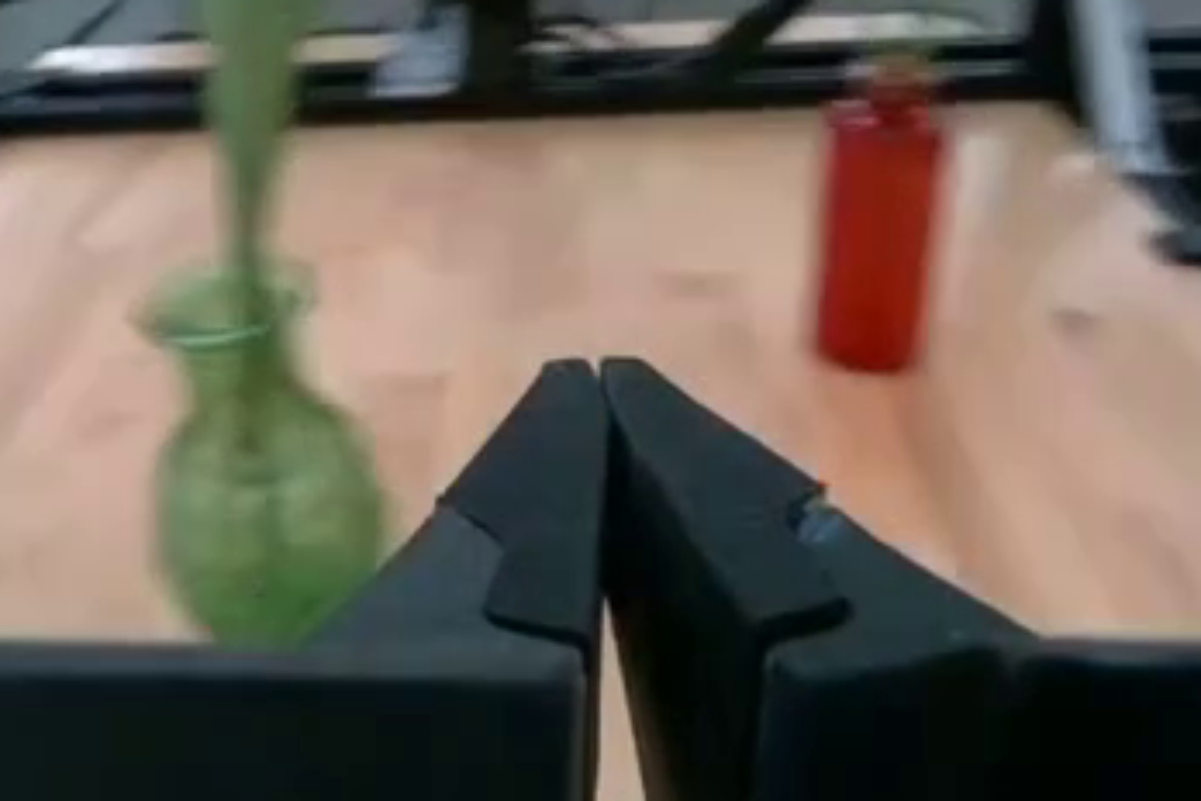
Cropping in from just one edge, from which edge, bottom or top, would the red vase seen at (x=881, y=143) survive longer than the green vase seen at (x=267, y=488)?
bottom

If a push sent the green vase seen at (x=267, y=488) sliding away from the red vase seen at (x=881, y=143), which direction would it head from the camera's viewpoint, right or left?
left

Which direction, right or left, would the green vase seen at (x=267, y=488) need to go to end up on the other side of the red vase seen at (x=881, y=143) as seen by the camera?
right

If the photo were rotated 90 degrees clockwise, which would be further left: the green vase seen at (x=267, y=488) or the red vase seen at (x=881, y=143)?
the green vase

